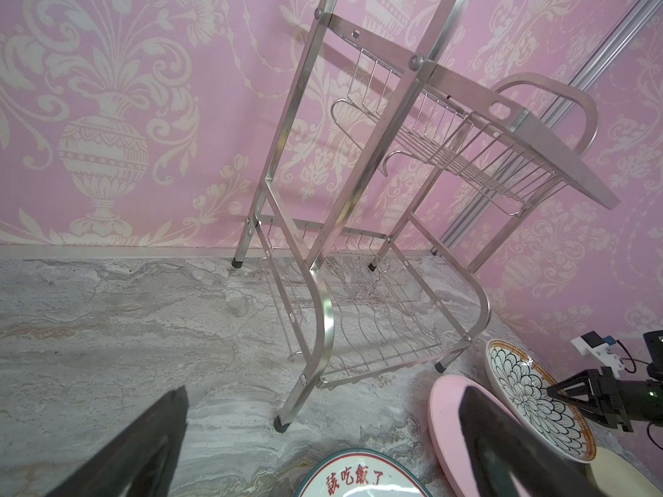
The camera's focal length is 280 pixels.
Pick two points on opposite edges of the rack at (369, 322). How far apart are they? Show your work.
True size ≈ 46.9 cm
Opposite edges: (243, 229), (592, 138)
Size in the image = √((592 - 243)² + (229 - 138)²) = 361 px
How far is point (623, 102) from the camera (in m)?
0.639
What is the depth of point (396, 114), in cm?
19.6
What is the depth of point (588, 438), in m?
0.505
